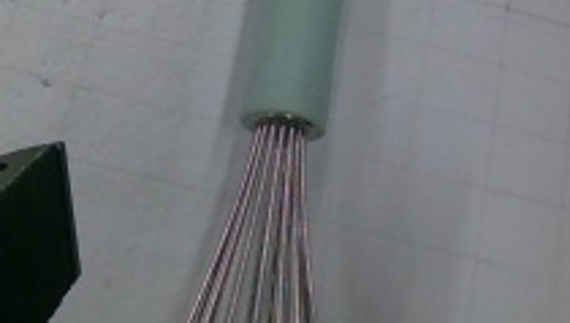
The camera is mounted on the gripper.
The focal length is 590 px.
**Question:** Camera-to-point at x=392, y=118 range, in cm? Answer in JSON.
**Answer:** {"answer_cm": 17.0}

**Question:** How much distance separates the camera from the point at x=522, y=275, in cm? Answer in JSON.
**Answer:** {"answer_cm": 16.3}

**Question:** From this vantage point, how far off is the point at x=492, y=52, in cm? Answer in JSON.
**Answer:** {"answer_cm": 17.8}

**Question:** Does the point at x=555, y=77 sit beyond the 30 centimetres mark from the camera? Answer in JSON.
**Answer:** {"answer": false}

